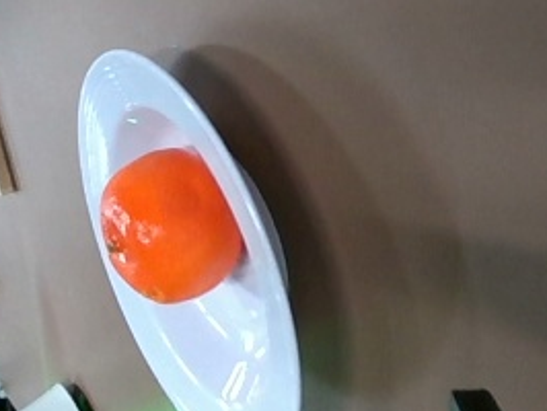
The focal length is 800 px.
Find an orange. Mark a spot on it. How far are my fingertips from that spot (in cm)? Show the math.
Where the fingertips would meet: pixel (217, 403), depth ≈ 16.4 cm
Orange: pixel (167, 227), depth ≈ 36.0 cm
Forward = object depth - fingertip depth = 36.0 - 16.4 = 19.6 cm
Right of the fingertips ≈ -3.6 cm
Down from the fingertips ≈ -0.9 cm
Total distance = sqrt(forward^2 + right^2 + down^2) = sqrt(19.6^2 + (-3.6)^2 + (-0.9)^2) = 19.9 cm
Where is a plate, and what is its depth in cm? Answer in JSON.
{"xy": [235, 389], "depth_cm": 40.7}
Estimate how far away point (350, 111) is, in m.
0.299
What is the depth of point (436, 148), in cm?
26.4
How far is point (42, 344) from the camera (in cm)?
95.0
